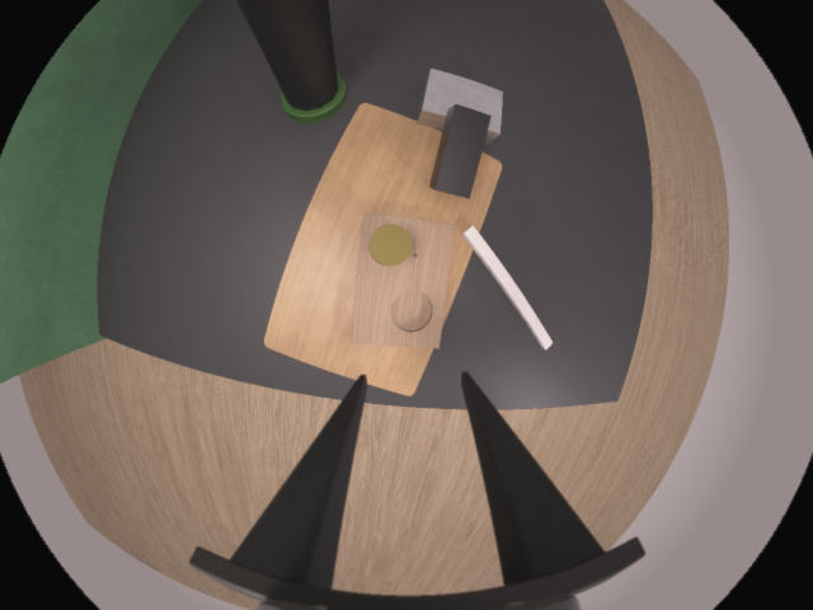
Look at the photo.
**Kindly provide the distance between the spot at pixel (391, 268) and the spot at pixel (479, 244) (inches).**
5 inches

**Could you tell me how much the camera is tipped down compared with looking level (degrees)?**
78 deg

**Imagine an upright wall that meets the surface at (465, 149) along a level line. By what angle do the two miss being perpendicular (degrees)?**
22 deg

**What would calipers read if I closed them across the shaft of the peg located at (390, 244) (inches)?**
2 inches

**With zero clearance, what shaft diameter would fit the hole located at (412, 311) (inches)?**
2 inches

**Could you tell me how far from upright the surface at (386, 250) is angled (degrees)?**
90 deg

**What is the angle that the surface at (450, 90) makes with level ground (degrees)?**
0 deg

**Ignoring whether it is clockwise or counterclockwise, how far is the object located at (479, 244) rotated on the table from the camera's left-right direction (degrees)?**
49 deg

